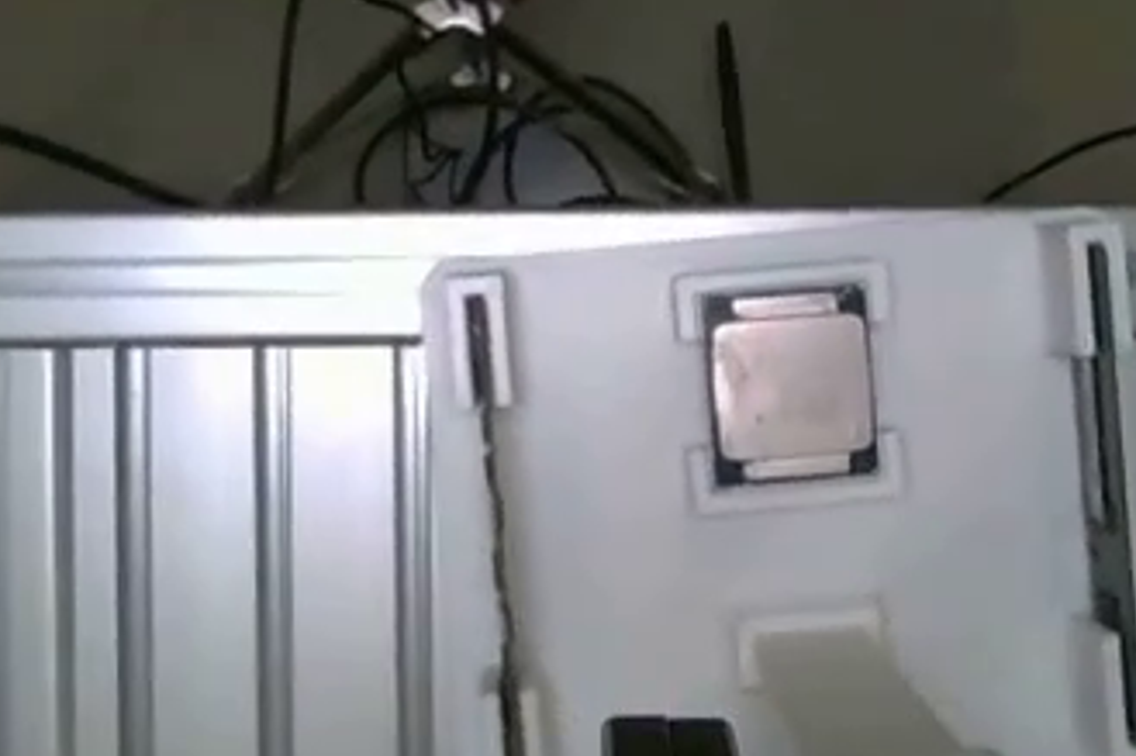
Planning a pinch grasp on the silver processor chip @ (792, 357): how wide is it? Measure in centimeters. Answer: I'd estimate 4.3 cm.
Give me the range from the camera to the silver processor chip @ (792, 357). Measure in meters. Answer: The camera is 0.366 m from the silver processor chip @ (792, 357).
